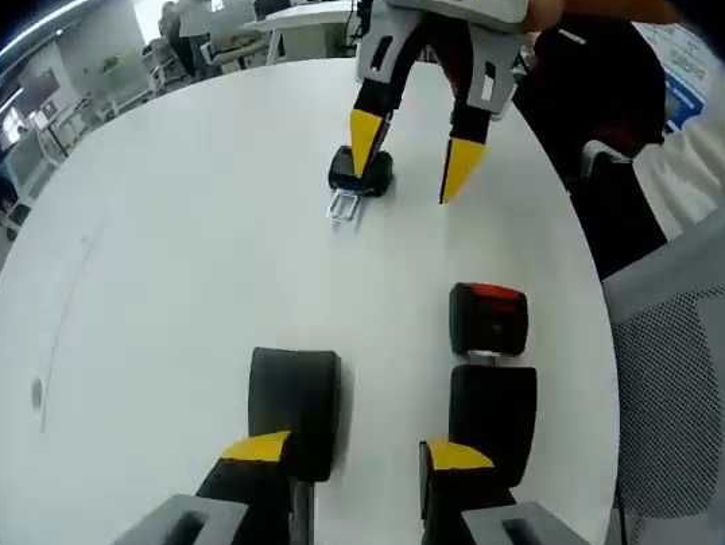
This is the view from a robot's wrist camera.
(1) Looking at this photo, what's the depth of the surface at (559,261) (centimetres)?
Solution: 21.0 centimetres.
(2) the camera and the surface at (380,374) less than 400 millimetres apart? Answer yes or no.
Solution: Yes.
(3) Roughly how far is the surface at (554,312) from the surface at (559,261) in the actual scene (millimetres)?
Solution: 54 millimetres.
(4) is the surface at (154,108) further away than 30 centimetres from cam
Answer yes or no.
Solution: Yes.
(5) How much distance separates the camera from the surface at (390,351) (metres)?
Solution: 0.173 metres.
